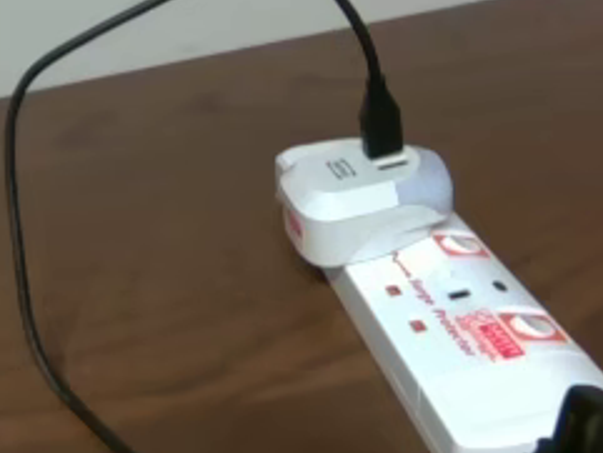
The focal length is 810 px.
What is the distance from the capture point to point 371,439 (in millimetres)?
312

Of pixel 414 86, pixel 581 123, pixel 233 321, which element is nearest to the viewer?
pixel 233 321

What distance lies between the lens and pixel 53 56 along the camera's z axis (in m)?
0.40

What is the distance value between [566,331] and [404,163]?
9.2cm

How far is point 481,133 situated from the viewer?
0.49m

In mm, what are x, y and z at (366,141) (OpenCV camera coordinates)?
(26, -37, 361)

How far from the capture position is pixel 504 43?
1.916ft

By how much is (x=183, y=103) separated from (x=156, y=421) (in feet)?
0.90

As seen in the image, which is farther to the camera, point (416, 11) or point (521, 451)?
point (416, 11)

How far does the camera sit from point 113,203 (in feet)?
1.47

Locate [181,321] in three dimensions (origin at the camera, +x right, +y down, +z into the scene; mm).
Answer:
(-55, 43, 366)

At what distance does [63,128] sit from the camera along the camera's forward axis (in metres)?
0.53

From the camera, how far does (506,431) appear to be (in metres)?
0.29

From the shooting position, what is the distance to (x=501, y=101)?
51.8 centimetres

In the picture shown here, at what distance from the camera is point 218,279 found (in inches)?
15.31

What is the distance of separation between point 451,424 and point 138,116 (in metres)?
0.32

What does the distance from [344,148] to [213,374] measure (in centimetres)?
11.3

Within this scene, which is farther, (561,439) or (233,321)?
(233,321)

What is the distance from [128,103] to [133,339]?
0.773 ft

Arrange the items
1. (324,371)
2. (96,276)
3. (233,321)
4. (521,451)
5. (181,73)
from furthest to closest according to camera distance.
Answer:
(181,73) > (96,276) > (233,321) > (324,371) > (521,451)

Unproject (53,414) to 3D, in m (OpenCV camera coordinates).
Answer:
(-0.101, 0.077, 0.322)

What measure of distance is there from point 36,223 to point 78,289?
68mm

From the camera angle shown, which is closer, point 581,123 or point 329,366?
point 329,366
